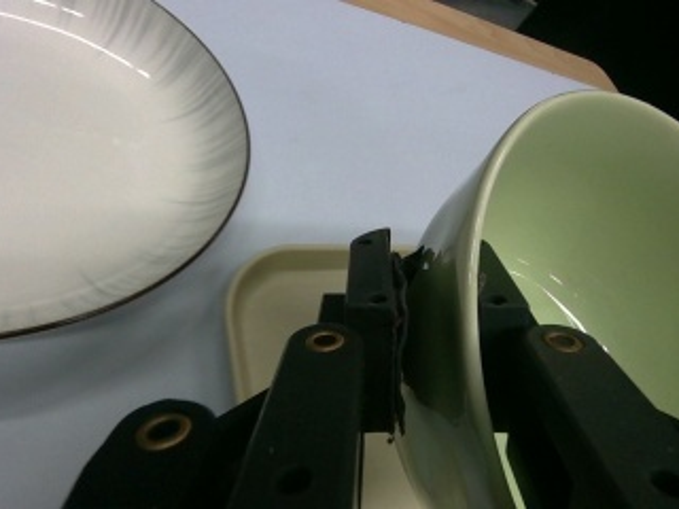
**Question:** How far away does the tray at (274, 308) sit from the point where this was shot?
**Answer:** In camera coordinates, the tray at (274, 308) has a depth of 199 mm.

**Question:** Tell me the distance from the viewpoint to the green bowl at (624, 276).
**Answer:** The camera is separated from the green bowl at (624, 276) by 174 mm.

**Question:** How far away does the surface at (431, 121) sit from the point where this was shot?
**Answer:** The estimated depth of the surface at (431, 121) from the camera is 326 mm.

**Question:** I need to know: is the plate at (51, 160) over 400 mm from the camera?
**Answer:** No

